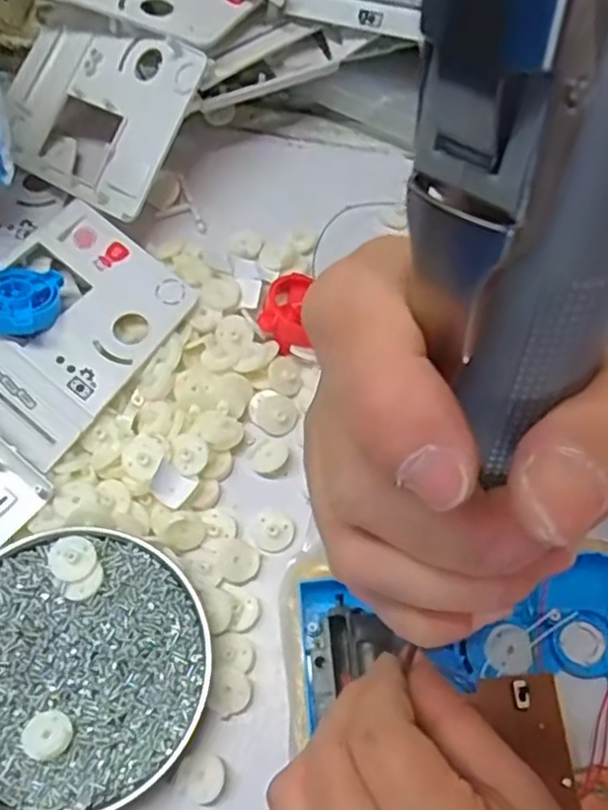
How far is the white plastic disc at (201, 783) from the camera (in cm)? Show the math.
Edges: (201, 752), (201, 806)
True size ≈ 2.6 cm
Size in pixels = 806 - 752 = 54 px
Focal length ≈ 670 px
Distance = focal length × true size / size in pixels = 670 × 2.6 / 54 = 32.3 cm
